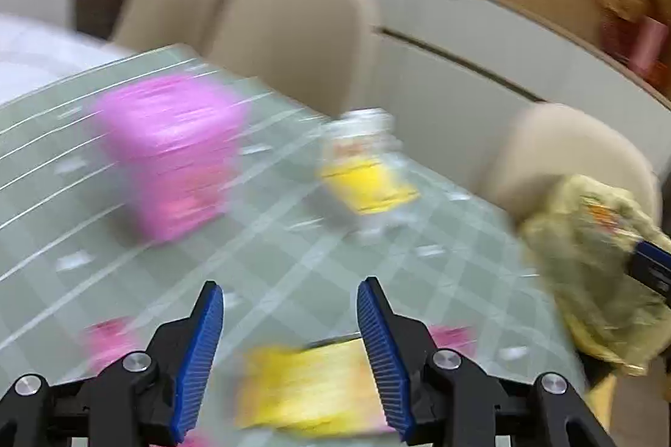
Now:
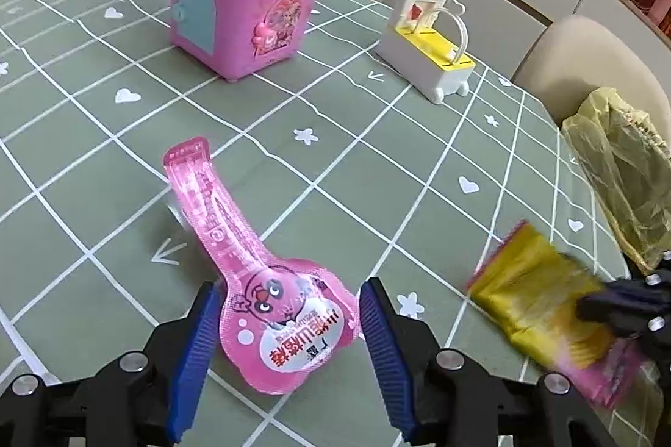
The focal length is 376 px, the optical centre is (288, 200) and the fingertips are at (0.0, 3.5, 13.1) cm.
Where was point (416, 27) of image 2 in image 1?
[345, 167]
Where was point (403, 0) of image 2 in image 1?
[329, 142]
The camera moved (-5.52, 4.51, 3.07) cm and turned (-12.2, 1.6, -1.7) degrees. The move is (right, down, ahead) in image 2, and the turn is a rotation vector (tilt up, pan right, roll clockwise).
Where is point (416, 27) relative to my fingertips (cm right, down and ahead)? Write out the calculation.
Match in image 1: (345, 167)
Lens distortion: too large to triangulate
Depth by eye ≈ 26.6 cm
Right of the camera ≈ 10.3 cm
Down from the camera ≈ -13.9 cm
Offset = (right, down, depth) - fingertips = (10.3, -13.9, 26.6) - (0.0, 3.5, 13.1) = (10.3, -17.4, 13.5) cm
Would closing now pinch that exact spot? no
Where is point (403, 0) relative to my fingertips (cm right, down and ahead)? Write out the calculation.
Match in image 1: (329, 142)
Lens distortion: too large to triangulate
Depth by eye ≈ 24.3 cm
Right of the camera ≈ 8.6 cm
Down from the camera ≈ -15.0 cm
Offset = (right, down, depth) - fingertips = (8.6, -15.0, 24.3) - (0.0, 3.5, 13.1) = (8.6, -18.5, 11.2) cm
Would closing now pinch that exact spot? no
